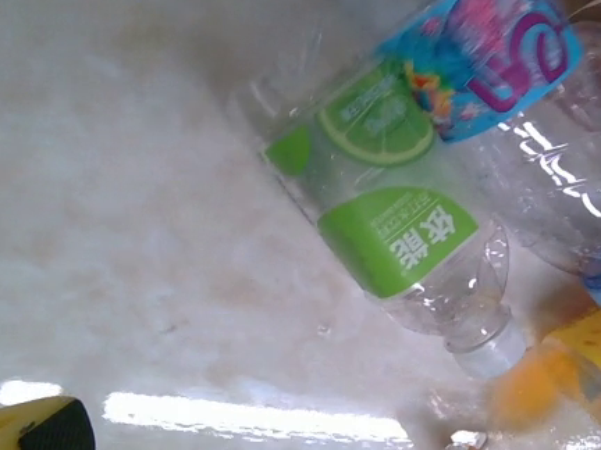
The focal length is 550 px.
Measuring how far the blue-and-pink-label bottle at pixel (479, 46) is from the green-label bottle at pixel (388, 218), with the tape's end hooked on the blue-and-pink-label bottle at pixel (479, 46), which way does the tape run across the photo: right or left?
left
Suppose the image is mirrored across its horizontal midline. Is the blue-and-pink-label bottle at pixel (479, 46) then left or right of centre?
right
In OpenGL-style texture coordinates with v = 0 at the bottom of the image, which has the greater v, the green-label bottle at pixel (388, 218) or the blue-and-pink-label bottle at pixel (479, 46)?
the blue-and-pink-label bottle
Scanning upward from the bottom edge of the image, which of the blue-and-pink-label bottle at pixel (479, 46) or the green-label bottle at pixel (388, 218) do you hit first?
the green-label bottle
